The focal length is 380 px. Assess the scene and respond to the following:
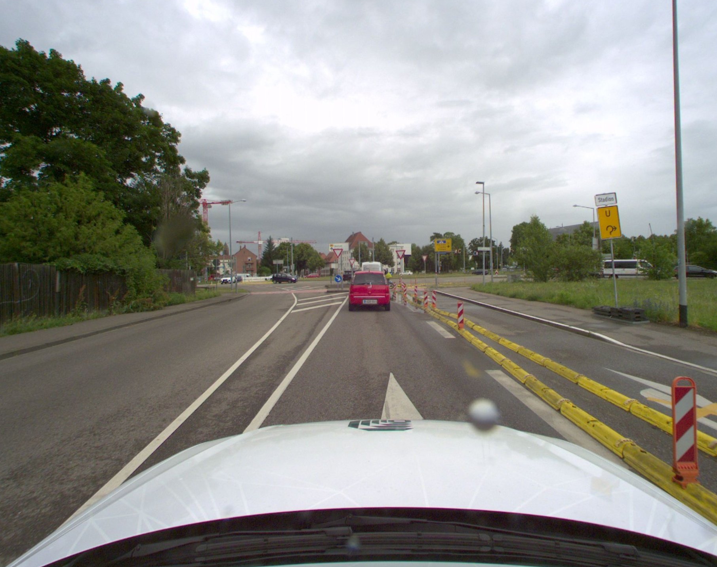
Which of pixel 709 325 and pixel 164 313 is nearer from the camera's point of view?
pixel 709 325

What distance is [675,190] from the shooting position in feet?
28.2

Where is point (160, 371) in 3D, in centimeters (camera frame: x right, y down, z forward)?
(-324, 142, 651)

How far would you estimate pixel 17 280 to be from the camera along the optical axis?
12209mm

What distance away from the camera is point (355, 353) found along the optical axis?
724 centimetres

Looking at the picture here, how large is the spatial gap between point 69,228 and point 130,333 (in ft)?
32.4

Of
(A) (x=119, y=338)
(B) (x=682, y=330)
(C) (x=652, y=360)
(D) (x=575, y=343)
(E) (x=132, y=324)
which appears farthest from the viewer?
(E) (x=132, y=324)

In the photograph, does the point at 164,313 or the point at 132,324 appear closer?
the point at 132,324

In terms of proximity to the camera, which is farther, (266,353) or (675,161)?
(675,161)

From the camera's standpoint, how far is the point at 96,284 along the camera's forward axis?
16.2m

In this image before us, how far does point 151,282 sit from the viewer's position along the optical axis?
19.4 m

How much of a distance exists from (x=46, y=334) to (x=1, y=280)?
2.12 m

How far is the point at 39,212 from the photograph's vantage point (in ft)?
57.2

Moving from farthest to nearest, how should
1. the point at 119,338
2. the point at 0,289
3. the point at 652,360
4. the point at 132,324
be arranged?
1. the point at 132,324
2. the point at 0,289
3. the point at 119,338
4. the point at 652,360

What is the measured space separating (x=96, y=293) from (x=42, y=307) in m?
3.08

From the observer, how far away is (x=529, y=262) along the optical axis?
105 ft

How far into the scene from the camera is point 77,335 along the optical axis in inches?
435

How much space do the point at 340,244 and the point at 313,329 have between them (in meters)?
24.4

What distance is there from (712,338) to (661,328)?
1.19 metres

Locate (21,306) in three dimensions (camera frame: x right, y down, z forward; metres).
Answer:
(-10.33, 0.68, 12.33)

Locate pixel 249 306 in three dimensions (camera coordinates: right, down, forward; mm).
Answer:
(-5560, 1152, 20074)

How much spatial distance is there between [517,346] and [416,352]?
1.97m

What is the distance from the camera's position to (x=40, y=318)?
42.5 ft
